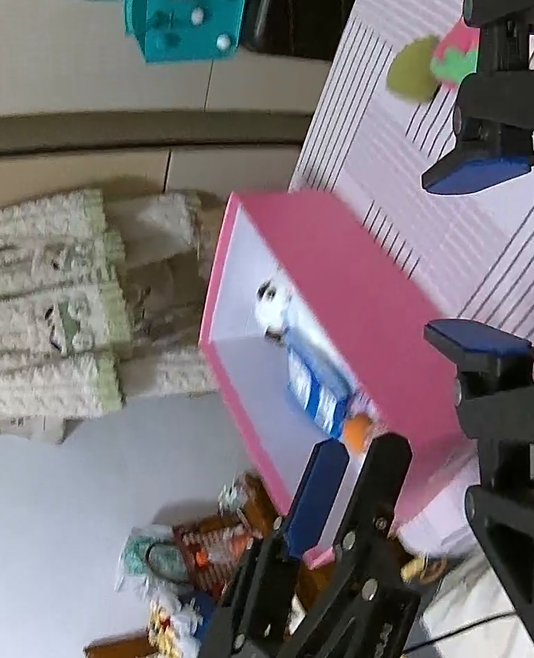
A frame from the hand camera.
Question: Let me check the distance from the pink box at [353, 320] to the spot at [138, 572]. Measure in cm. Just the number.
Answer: 127.4

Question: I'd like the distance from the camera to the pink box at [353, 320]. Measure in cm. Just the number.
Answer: 36.7

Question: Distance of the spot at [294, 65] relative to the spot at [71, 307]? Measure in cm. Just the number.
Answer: 80.4

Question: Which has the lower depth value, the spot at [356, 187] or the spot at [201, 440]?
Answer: spot at [356, 187]

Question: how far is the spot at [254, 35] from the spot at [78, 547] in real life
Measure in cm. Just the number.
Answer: 145.7

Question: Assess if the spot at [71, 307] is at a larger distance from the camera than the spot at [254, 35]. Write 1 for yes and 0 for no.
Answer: 1

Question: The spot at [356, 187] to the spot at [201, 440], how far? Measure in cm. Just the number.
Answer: 143.3

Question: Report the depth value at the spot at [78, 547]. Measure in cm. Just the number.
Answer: 142.0

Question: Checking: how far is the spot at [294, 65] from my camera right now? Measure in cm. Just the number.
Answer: 118.0

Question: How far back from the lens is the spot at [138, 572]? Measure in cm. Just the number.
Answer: 133.4

